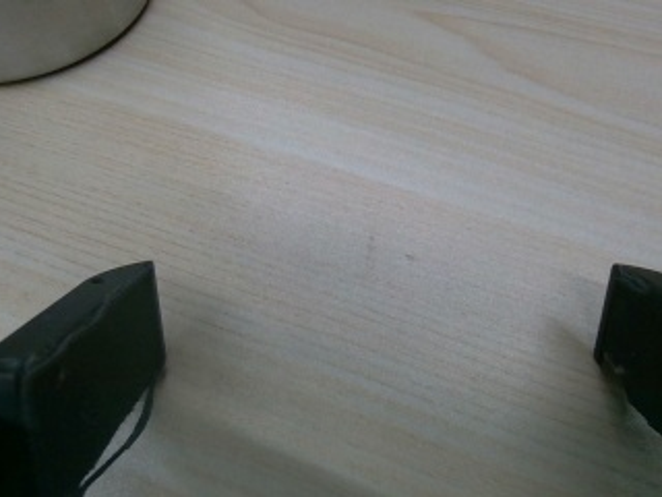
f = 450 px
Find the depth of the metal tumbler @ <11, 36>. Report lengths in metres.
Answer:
0.128 metres
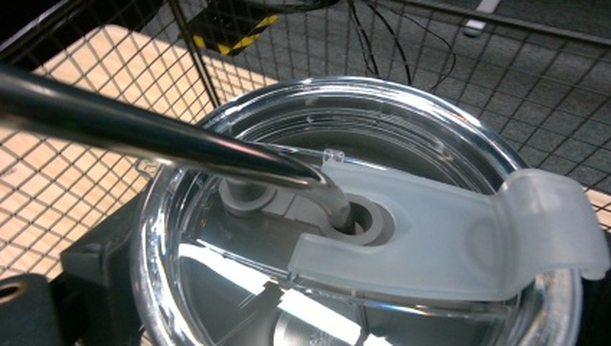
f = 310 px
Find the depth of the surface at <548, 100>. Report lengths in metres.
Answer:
1.117 metres
